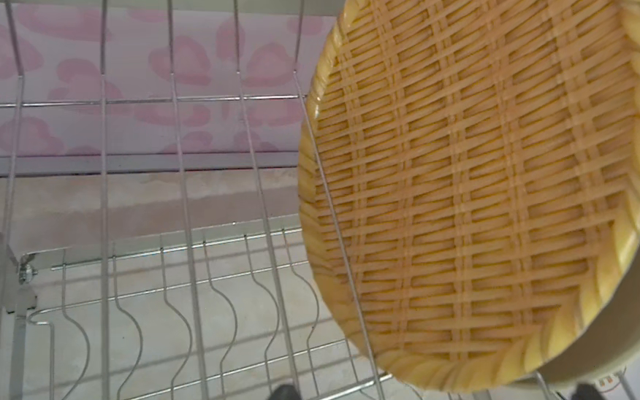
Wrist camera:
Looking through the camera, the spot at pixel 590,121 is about 13.7 cm away.
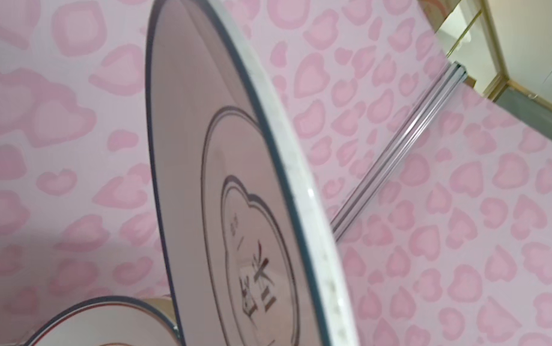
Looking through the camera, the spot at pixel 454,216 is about 78.0 cm away.
